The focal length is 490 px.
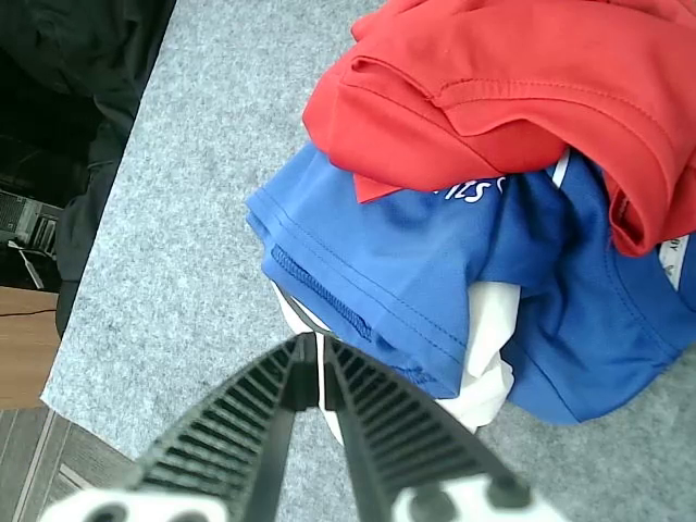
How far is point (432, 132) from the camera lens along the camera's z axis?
8.51 inches

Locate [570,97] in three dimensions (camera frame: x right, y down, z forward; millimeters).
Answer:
(92, -67, 202)

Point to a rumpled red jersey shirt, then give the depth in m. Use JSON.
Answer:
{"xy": [522, 88], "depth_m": 0.209}

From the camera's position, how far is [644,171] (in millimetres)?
198

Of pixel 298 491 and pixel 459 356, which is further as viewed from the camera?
pixel 298 491

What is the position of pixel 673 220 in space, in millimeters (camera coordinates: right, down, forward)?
(155, -20, 233)

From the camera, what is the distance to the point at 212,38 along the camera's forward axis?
1.333ft

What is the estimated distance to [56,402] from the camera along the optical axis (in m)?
0.41

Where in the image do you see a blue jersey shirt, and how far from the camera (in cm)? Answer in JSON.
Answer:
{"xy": [435, 273], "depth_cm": 20.6}

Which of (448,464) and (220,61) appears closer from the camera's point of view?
(448,464)

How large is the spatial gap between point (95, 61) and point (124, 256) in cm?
23.4

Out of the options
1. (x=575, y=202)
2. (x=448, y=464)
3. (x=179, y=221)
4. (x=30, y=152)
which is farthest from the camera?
(x=30, y=152)

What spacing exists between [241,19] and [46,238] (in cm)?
124.1

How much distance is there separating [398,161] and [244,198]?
0.17 m

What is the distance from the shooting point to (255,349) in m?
0.34

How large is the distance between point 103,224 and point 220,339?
0.16 m

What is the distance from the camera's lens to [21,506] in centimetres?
134.7

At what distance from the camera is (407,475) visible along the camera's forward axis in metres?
0.08

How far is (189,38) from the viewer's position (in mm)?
417
